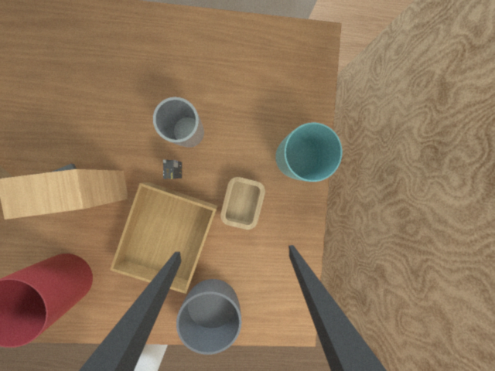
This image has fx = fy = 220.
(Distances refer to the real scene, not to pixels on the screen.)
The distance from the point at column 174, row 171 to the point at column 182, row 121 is 10 cm.
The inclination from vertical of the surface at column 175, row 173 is 2 deg.
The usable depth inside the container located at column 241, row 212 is 2 cm.
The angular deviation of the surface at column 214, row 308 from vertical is 90 deg.
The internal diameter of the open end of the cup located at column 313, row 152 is 8 cm.
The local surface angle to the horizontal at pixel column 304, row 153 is 0 deg.
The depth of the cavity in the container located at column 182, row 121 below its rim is 8 cm.
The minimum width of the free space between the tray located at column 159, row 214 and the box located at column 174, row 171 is 2 cm.
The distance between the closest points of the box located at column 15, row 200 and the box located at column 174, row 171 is 8 cm.
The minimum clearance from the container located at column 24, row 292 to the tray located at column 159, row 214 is 5 cm.
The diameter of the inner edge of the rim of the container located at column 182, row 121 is 6 cm.
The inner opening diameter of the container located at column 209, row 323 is 10 cm.
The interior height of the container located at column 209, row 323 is 5 cm.
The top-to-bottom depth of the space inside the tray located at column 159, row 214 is 4 cm.
